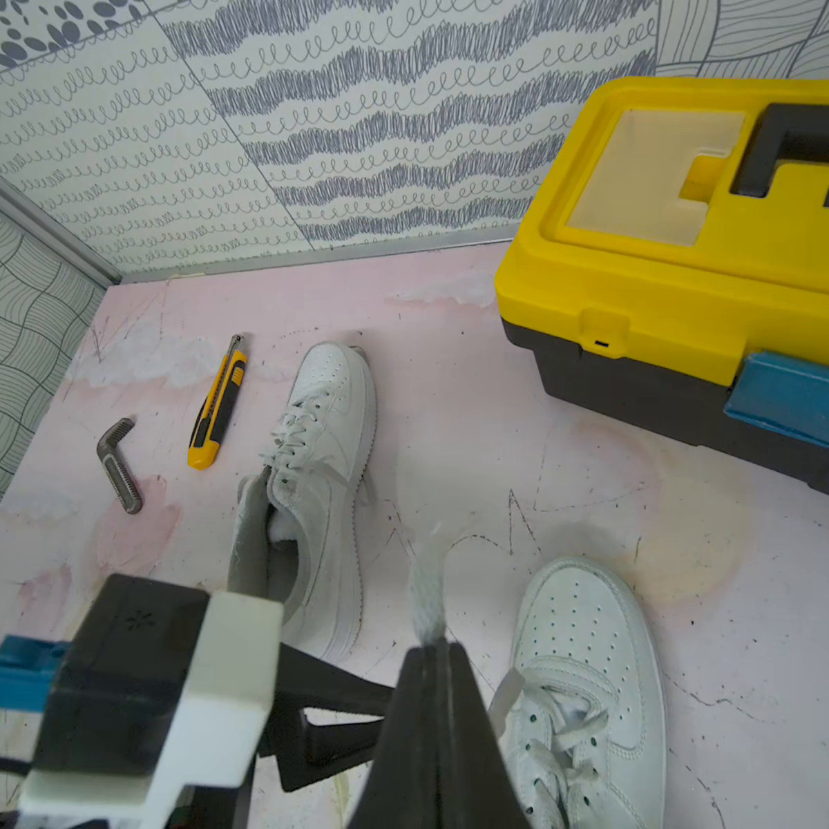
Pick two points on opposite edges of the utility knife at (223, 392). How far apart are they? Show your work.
Real span ≈ 16.0 cm
Edge pixels: (194, 468), (246, 335)
Span in the image = √((246 − 194)² + (468 − 335)²) = 143 px
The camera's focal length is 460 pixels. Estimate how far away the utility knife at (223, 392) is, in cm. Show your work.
Depth = focal length × real span / span in the image = 460 × 16.0 / 143 = 51.5 cm
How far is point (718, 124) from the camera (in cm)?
26.4
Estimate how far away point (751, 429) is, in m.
0.300
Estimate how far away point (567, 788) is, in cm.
24.2
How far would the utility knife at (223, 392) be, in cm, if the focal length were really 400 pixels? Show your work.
Depth = focal length × real span / span in the image = 400 × 16.0 / 143 = 44.8 cm
